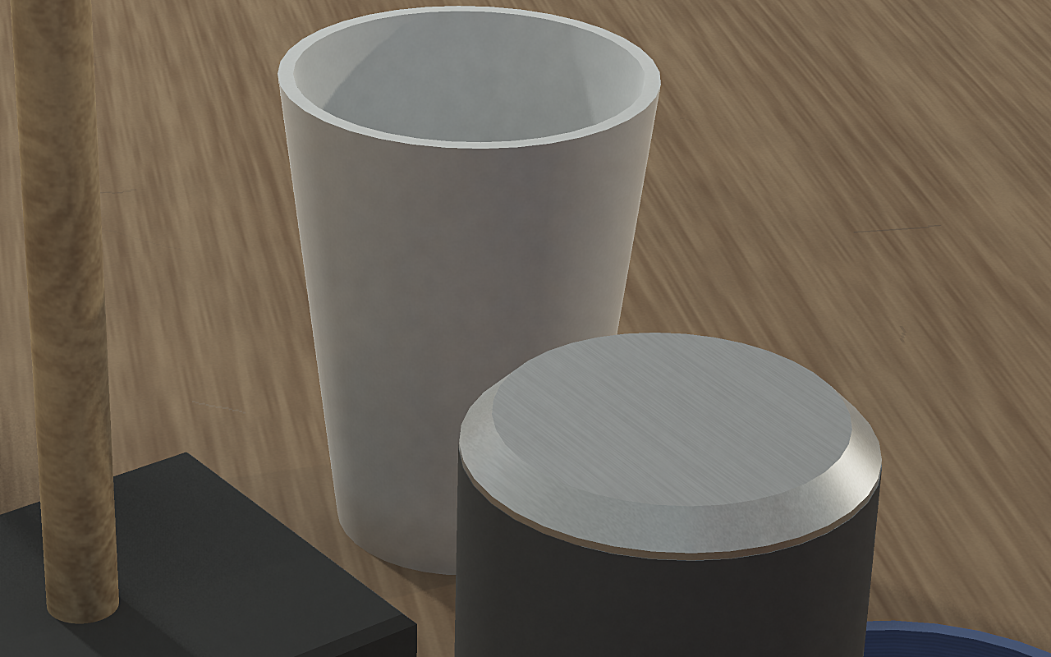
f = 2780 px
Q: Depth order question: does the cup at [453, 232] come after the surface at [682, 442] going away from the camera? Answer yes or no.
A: Yes.
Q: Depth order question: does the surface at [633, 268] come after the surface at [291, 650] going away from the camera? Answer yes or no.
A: Yes.
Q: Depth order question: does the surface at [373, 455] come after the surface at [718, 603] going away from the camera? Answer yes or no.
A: Yes.
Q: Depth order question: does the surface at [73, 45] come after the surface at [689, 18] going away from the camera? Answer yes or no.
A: No.
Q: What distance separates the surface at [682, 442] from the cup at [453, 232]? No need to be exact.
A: 184 mm
